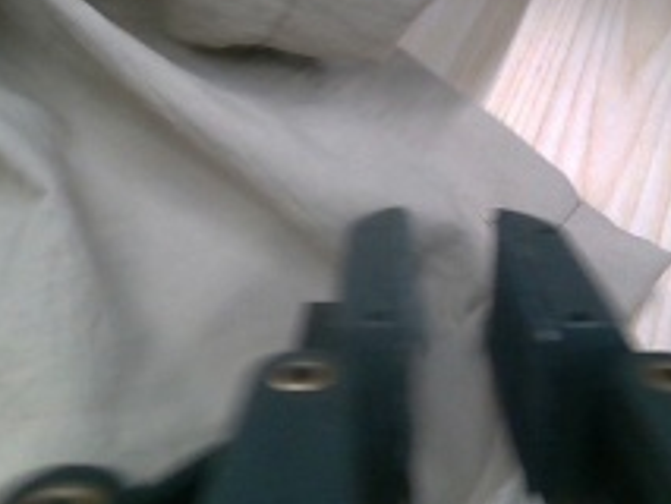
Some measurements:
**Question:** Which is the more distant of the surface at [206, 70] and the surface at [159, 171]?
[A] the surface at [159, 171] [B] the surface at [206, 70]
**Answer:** [B] the surface at [206, 70]

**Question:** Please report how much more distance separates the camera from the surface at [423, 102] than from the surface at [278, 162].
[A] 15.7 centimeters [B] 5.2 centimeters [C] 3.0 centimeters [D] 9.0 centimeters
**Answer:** [C] 3.0 centimeters

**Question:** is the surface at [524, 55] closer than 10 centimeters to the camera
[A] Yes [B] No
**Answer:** [B] No

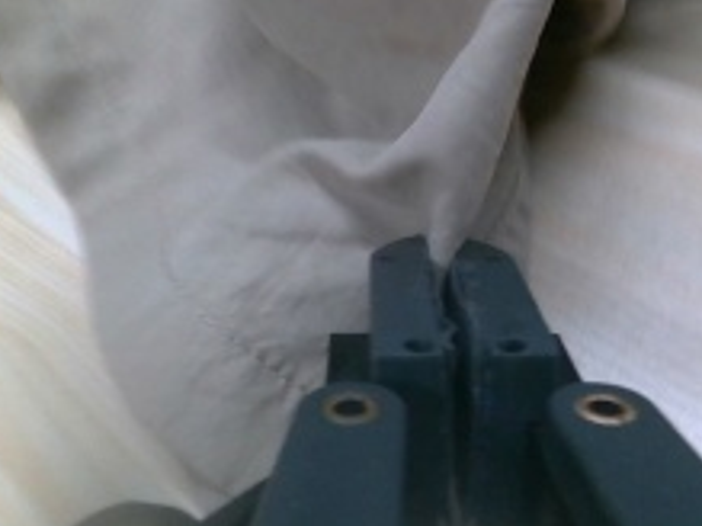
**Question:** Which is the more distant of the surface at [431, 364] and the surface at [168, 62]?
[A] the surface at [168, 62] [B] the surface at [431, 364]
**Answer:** [A] the surface at [168, 62]

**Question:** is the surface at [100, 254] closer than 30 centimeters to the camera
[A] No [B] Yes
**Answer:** [B] Yes

